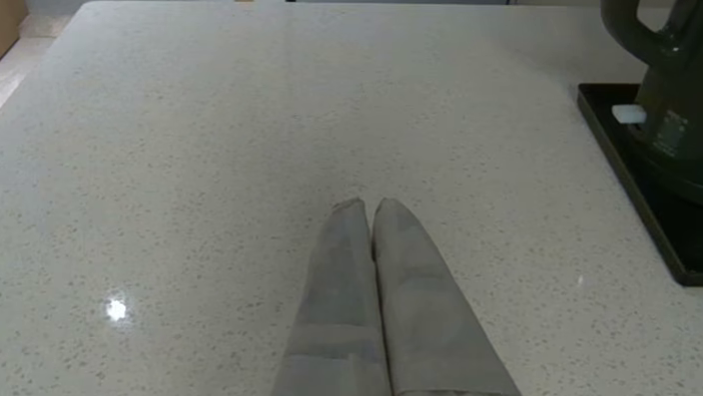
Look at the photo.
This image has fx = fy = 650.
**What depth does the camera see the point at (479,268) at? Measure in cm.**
43 centimeters

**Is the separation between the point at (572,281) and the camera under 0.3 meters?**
no

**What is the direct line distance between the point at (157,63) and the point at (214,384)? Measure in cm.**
38 centimeters

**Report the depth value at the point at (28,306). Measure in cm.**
39 centimeters

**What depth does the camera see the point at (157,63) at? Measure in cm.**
63 centimeters

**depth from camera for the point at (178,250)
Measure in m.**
0.43 meters

